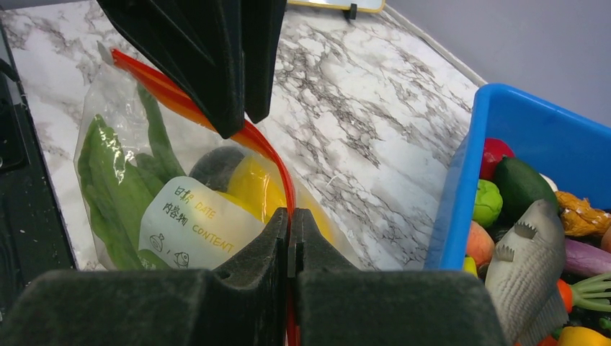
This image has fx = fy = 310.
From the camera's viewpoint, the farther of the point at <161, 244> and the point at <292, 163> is the point at <292, 163>.
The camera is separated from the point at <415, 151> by 48.6 cm.
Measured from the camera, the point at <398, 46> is 65.1 cm away.
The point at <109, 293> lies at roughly 3.2 cm from the camera.
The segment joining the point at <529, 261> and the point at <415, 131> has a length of 26.9 cm.
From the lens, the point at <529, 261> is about 29.3 cm away.
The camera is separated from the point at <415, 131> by 51.2 cm.
